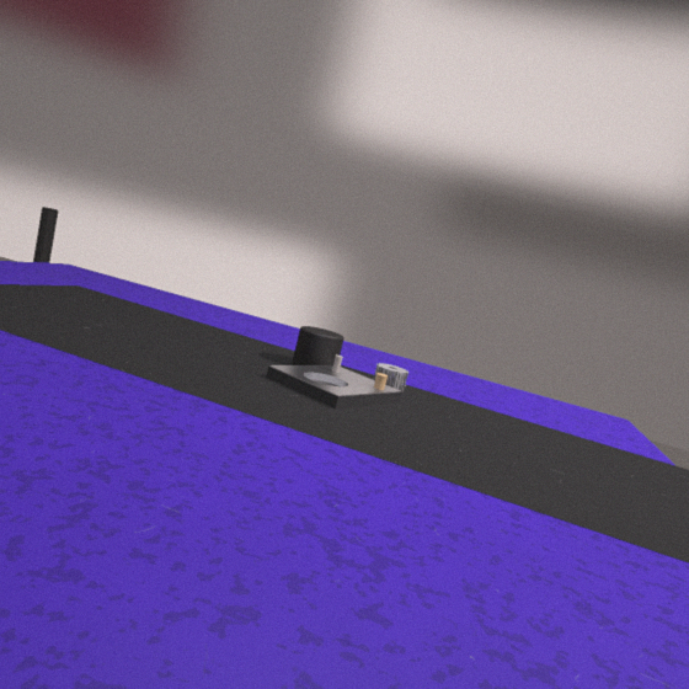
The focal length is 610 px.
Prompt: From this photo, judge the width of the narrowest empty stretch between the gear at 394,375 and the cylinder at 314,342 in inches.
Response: 1.3 inches

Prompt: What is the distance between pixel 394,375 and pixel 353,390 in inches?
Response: 3.4 inches

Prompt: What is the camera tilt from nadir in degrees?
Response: 81°

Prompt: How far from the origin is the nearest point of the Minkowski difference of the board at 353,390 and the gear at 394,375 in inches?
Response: 0.9 inches

